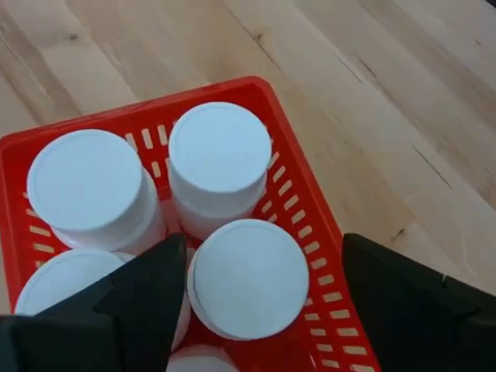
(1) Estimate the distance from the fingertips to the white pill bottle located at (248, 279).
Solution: 0.5 inches
